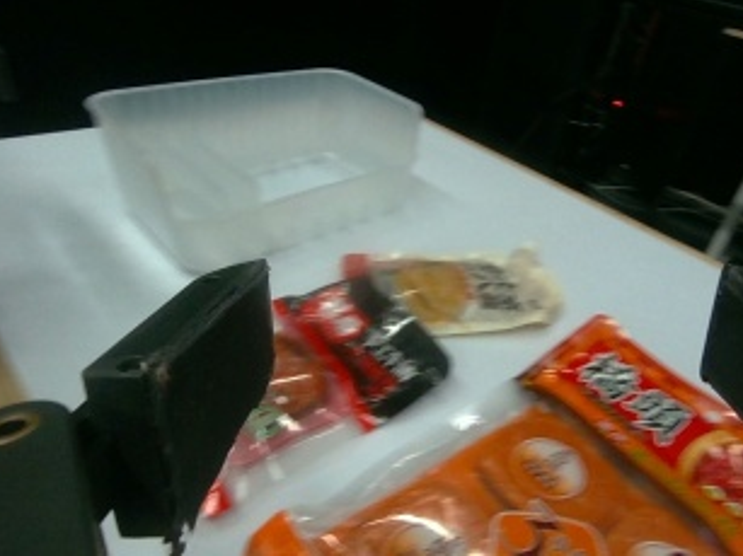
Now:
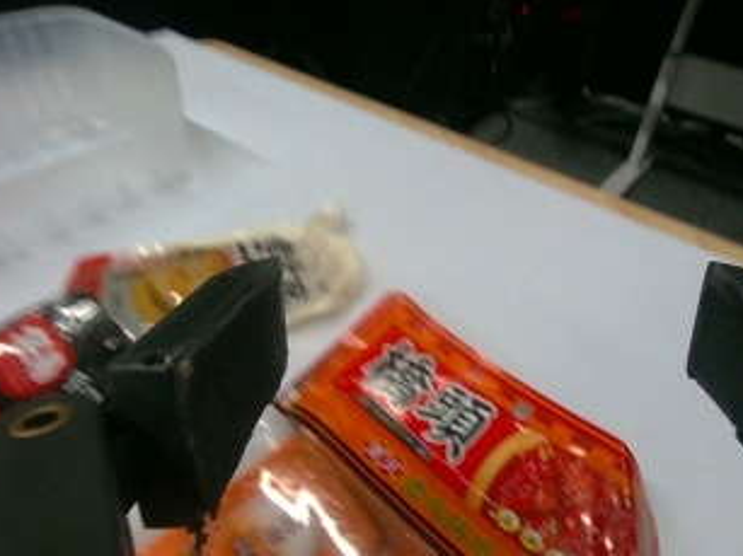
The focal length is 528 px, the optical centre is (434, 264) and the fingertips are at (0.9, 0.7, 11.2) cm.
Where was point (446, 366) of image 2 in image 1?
[647, 376]
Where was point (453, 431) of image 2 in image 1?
[657, 423]
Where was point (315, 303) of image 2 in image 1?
[531, 315]
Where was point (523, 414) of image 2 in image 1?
[715, 420]
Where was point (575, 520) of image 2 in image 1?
out of view
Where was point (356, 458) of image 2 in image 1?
[592, 427]
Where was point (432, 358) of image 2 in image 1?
[635, 368]
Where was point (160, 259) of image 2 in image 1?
[409, 264]
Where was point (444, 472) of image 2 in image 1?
[655, 449]
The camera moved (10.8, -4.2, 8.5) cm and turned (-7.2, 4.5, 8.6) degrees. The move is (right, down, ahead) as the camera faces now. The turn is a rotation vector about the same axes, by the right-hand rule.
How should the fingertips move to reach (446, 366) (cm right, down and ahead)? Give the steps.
Same point in image 1: (647, 376)
Lens distortion: small
With the camera's turn undone = (647, 376) rotated by (7.2, -4.5, -8.6) degrees = (606, 278)
Disparity in x = 606 - 446 = 160 px
Pixels from centre = 606 - 434 = 172 px
Depth = (focal length * move right - pixels from centre * move ahead) / disparity = (528 * 10.8 - 172 * 8.5) / 160 = (5702.4 - 1462) / 160 = 4240.4 / 160 = 26.5 cm
Right of the camera = (x - centre x) * depth / focal length = (446 - 434) * 26.5 / 528 = 0.6 cm
Down from the camera = (y - centre y) * depth / focal length = (366 - 264) * 26.5 / 528 = 5.1 cm
Offset = (right, down, depth) - fingertips = (0.6, 5.1, 26.5) - (0.9, 0.7, 11.2) = (-0.3, 4.4, 15.3) cm
Between the fingers? no
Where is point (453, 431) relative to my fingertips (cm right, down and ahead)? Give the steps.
Same point in image 1: (657, 423)
Lens distortion: small
With the camera's turn undone = (657, 423) rotated by (7.2, -4.5, -8.6) degrees = (620, 320)
Disparity in x = 620 - 453 = 167 px
Pixels from centre = 620 - 434 = 186 px
Depth = (focal length * move right - pixels from centre * move ahead) / disparity = (528 * 10.8 - 186 * 8.5) / 167 = (5702.4 - 1581) / 167 = 4121.4 / 167 = 24.7 cm
Right of the camera = (x - centre x) * depth / focal length = (453 - 434) * 24.7 / 528 = 0.9 cm
Down from the camera = (y - centre y) * depth / focal length = (431 - 264) * 24.7 / 528 = 7.8 cm
Offset = (right, down, depth) - fingertips = (0.9, 7.8, 24.7) - (0.9, 0.7, 11.2) = (0.0, 7.1, 13.5) cm
Between the fingers? no
